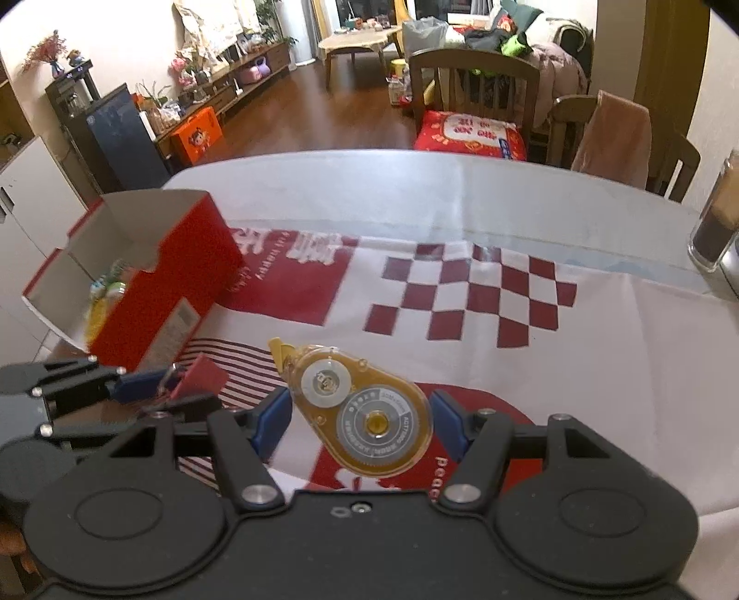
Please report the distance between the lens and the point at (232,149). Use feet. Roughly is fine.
Roughly 7 feet.
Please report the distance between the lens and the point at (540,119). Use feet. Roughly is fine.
Roughly 4 feet.
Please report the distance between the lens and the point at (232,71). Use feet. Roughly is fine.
Roughly 8 feet.
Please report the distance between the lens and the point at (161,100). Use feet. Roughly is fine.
Roughly 7 feet.
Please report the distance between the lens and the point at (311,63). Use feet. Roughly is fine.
Roughly 12 feet.
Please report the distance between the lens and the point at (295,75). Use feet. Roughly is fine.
Roughly 11 feet.
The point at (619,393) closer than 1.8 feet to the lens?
Yes.
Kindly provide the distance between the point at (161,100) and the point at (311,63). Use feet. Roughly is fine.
Roughly 8 feet.
